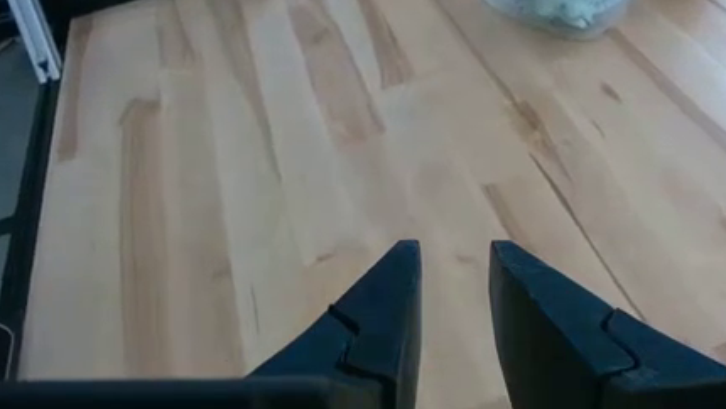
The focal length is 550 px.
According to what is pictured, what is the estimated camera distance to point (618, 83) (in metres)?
0.409

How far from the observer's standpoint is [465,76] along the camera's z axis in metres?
0.449

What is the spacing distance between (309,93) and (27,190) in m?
0.242

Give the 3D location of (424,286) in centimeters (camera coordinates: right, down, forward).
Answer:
(3.9, 5.0, 34.1)

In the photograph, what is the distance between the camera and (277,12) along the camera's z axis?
1.849ft

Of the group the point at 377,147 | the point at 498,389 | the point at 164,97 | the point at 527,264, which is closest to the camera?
the point at 527,264

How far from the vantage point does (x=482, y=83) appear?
1.441ft

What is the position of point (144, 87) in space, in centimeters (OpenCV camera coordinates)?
(-20.3, -11.1, 52.8)

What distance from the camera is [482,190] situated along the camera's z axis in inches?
14.79

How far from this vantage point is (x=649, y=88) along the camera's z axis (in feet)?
1.311

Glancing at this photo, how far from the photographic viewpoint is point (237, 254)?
386mm

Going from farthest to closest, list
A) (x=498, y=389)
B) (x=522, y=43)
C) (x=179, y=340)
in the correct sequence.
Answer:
1. (x=522, y=43)
2. (x=179, y=340)
3. (x=498, y=389)

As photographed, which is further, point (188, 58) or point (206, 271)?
point (188, 58)

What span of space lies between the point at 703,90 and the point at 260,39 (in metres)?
0.394

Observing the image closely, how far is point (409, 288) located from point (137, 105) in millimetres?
487

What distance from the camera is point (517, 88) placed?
42.8cm

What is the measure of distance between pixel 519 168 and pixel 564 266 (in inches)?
3.27

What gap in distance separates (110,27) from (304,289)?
0.420 meters

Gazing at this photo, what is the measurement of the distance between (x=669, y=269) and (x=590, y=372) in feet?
0.968

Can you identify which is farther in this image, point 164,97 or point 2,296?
point 164,97

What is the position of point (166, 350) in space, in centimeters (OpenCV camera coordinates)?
(-11.9, 8.9, 35.3)

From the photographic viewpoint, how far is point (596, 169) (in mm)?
365

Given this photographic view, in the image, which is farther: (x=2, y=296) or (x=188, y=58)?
(x=188, y=58)
